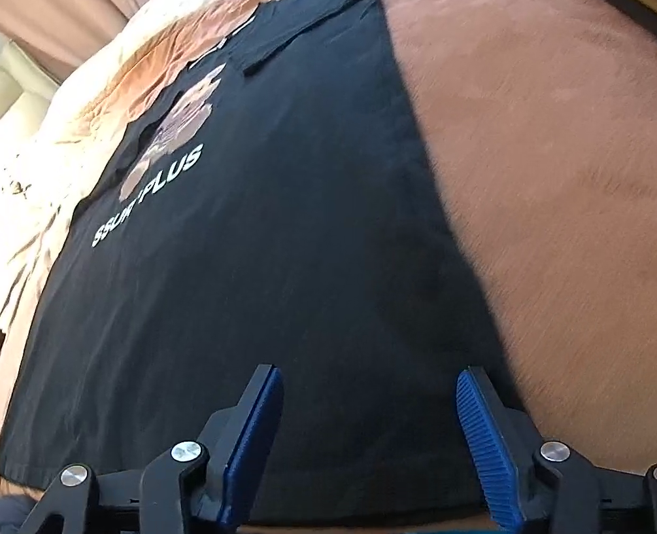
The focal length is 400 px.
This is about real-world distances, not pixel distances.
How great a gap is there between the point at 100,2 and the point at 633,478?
1945 millimetres

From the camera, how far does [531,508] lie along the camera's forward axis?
2.34 inches

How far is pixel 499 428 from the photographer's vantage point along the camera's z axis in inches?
3.27

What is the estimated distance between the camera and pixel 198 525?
6.3cm

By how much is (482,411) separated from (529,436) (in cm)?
1.5

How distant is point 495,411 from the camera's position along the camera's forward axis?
0.292ft

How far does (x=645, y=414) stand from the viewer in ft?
0.280

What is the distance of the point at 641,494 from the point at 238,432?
0.091 m

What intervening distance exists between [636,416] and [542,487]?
0.052 meters

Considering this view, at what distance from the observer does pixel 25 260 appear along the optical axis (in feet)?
3.102

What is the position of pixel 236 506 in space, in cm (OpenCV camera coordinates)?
(-2.0, 4.8, 7.0)

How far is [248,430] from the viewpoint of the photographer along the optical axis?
88mm

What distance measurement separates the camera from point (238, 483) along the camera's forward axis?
7.5cm

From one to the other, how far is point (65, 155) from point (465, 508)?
1375mm

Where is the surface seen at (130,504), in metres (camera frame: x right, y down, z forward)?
(-0.042, 0.048, 0.066)

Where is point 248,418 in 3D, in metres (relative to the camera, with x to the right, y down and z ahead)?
(-0.020, 0.036, 0.092)

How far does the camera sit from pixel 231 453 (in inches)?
3.11

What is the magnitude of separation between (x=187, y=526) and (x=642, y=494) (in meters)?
0.090
